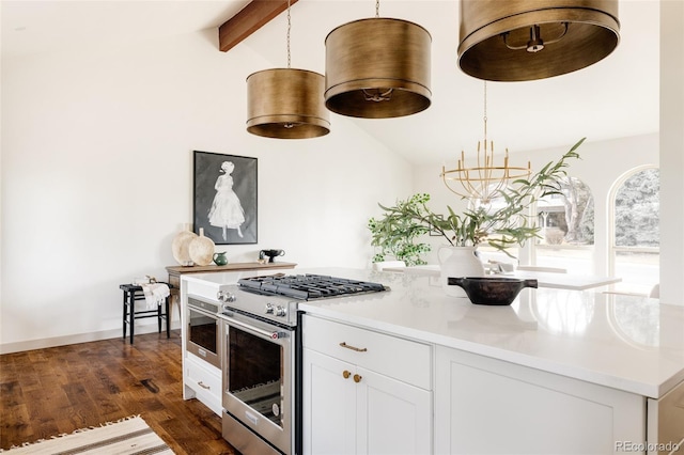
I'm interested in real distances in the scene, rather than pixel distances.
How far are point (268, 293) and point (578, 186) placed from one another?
18.0 ft

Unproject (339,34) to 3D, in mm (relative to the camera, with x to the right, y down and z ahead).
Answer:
(-9, -682, 1544)

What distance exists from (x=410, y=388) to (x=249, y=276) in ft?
5.32

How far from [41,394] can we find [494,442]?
3285 millimetres

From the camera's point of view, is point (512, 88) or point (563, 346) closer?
point (563, 346)

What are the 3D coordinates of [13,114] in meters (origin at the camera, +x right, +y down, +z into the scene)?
(-3.19, -1.09, 4.24)

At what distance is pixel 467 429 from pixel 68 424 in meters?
2.54

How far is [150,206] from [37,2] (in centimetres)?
238

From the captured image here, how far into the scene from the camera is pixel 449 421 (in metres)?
1.30

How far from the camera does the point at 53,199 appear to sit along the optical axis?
448 centimetres

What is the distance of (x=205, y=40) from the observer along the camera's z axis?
5477mm

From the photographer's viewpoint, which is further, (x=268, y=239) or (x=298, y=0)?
(x=268, y=239)

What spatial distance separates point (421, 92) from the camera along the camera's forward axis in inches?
60.9

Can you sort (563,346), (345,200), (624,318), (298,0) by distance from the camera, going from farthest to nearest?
(345,200) > (298,0) > (624,318) > (563,346)

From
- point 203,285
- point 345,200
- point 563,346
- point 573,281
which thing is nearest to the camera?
point 563,346

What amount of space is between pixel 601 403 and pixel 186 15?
495cm

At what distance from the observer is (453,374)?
1.29m

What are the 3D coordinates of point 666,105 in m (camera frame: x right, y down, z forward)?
(1.43, -0.54, 1.93)

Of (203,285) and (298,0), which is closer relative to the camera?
(203,285)

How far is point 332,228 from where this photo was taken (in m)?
6.88

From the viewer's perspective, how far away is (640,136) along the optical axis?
5418 millimetres

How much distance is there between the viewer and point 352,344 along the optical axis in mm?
1605

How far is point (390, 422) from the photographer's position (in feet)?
4.84
